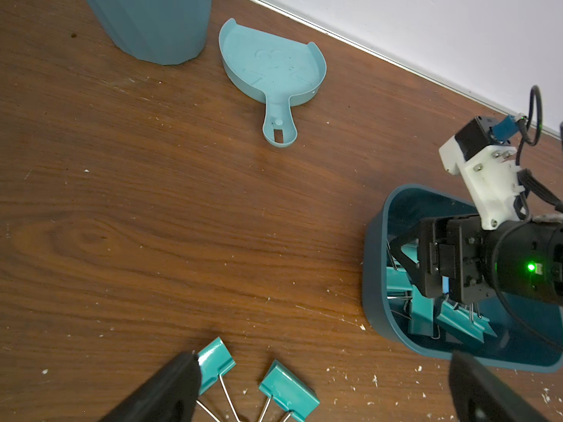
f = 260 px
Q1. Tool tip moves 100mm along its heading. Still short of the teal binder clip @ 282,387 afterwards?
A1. No

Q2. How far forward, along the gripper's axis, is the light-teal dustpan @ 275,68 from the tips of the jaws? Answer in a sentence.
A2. The gripper's remaining advance to be level with the light-teal dustpan @ 275,68 is 34.1cm.

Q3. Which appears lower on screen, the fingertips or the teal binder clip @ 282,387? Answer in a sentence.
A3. The teal binder clip @ 282,387 is lower in the image.

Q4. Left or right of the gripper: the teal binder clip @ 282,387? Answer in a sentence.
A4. Relative to the end effector, the teal binder clip @ 282,387 falls on the left.

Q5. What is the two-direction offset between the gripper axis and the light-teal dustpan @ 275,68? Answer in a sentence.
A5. To line the gripper up with the light-teal dustpan @ 275,68 in its own frame, it should move 6.3cm left and 8.4cm up.

